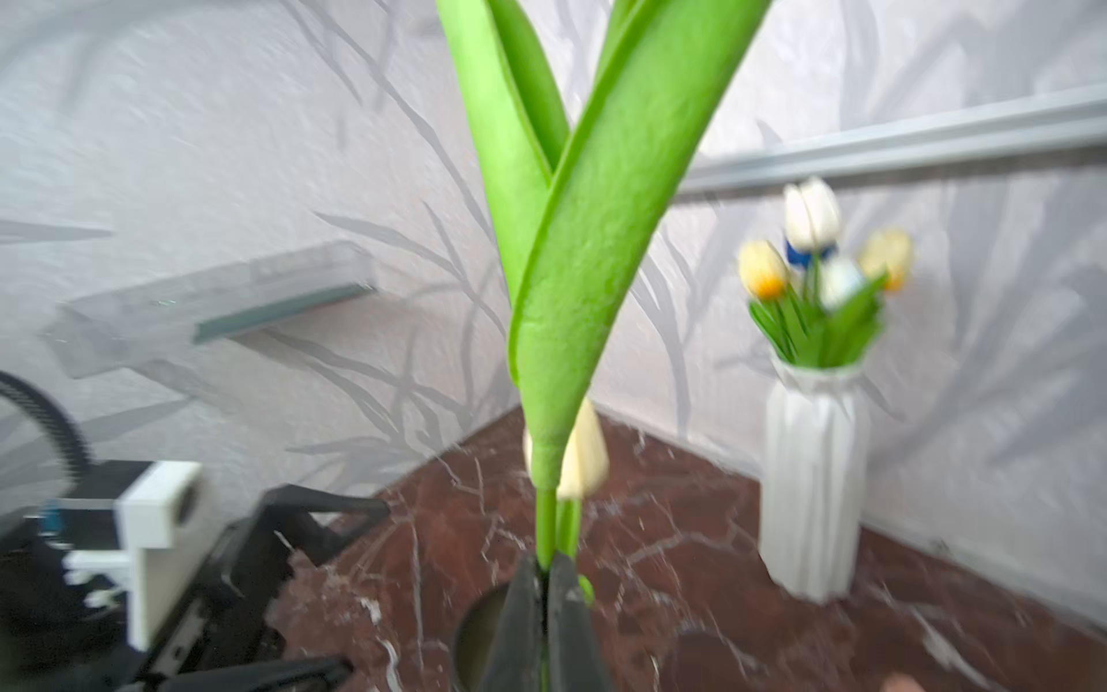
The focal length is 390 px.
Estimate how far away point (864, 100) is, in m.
0.362
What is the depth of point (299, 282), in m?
0.606
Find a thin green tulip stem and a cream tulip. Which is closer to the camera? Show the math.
Thin green tulip stem: pixel (543, 496), depth: about 8.5 cm
Cream tulip: pixel (813, 214), depth: about 27.4 cm
Compare the depths: 8.5 < 27.4
Answer: thin green tulip stem
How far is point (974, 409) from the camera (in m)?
0.380
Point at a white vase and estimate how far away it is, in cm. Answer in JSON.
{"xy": [816, 431], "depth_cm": 32.6}
